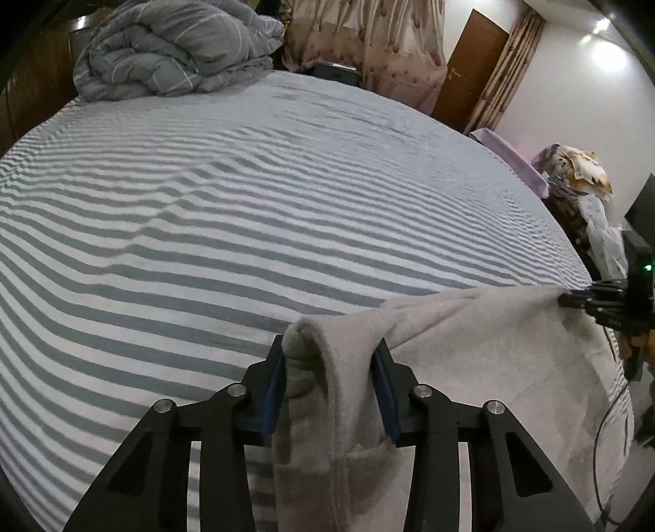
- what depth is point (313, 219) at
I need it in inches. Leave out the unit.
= 8.4
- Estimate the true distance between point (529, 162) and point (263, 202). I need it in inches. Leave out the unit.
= 107.4
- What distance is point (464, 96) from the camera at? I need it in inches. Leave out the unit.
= 87.0
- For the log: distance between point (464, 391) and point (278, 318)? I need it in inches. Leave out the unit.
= 5.5
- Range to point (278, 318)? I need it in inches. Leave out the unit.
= 5.9
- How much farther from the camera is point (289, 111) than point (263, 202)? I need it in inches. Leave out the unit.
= 6.9
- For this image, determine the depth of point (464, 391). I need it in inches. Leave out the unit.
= 5.9
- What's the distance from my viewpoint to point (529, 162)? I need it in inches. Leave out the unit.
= 67.1
